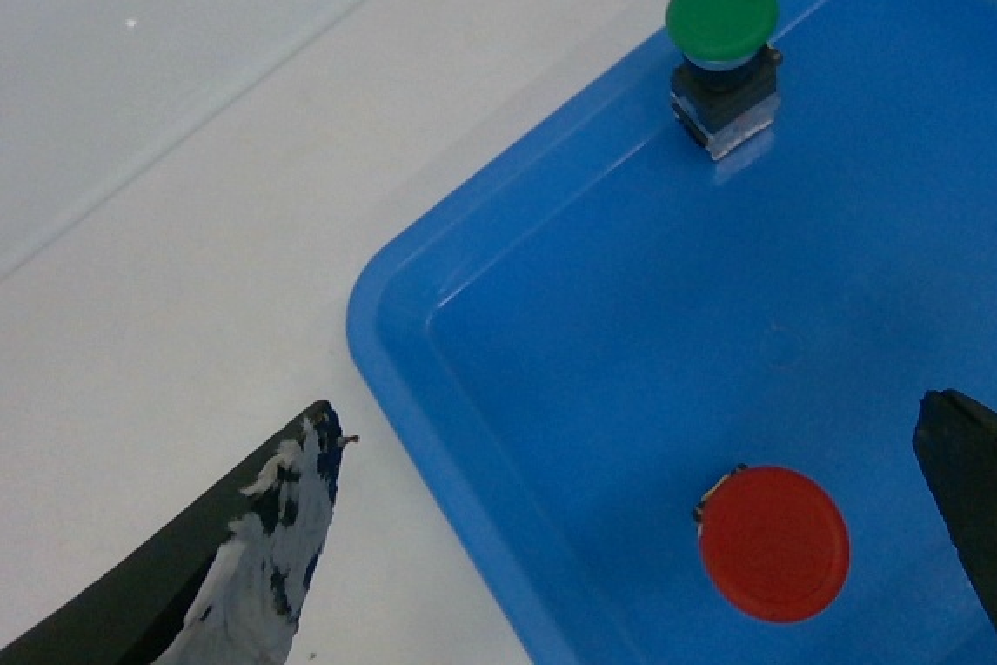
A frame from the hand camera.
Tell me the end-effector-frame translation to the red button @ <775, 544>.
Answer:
right 4.3 cm, down 8.3 cm, forward 4.4 cm
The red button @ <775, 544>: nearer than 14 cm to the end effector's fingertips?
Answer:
yes
